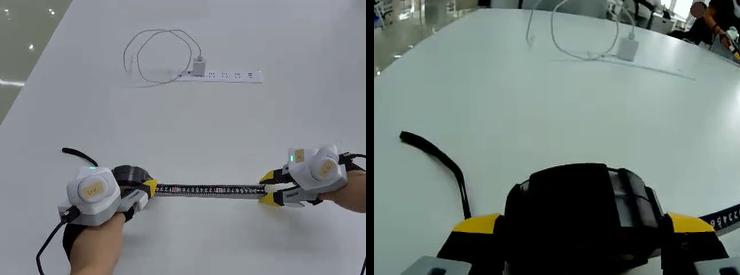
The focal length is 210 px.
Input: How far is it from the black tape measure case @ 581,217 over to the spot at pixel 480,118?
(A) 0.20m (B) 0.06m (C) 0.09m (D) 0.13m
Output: A
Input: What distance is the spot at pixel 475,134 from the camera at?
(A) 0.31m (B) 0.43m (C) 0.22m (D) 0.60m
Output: C
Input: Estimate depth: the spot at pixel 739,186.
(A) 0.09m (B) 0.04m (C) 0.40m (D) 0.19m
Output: D
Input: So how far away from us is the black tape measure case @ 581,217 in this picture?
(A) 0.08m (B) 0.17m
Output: A
